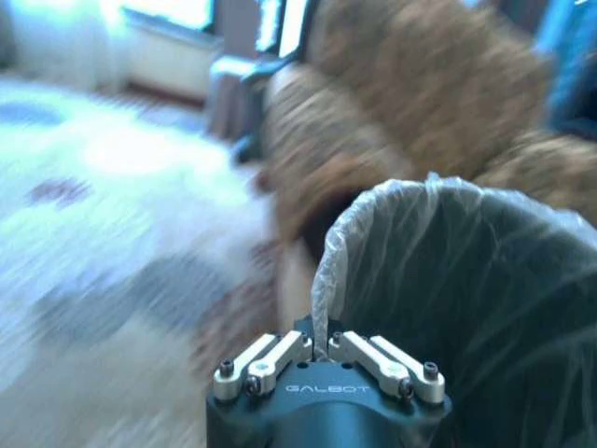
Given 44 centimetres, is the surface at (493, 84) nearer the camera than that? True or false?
false

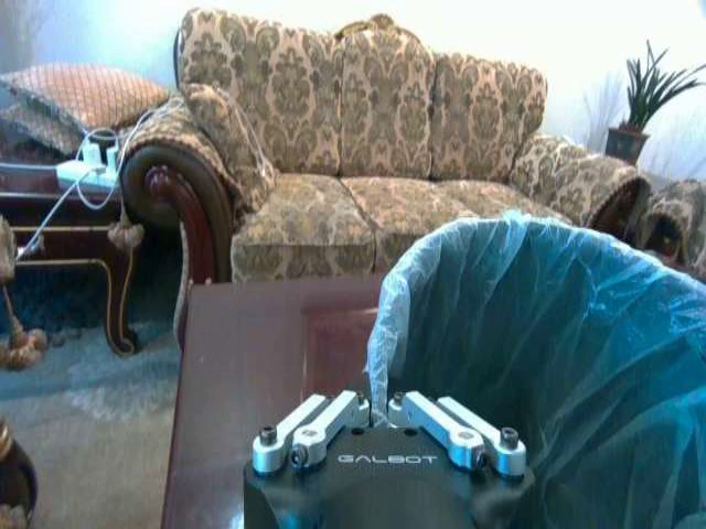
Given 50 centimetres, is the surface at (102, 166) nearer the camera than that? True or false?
false

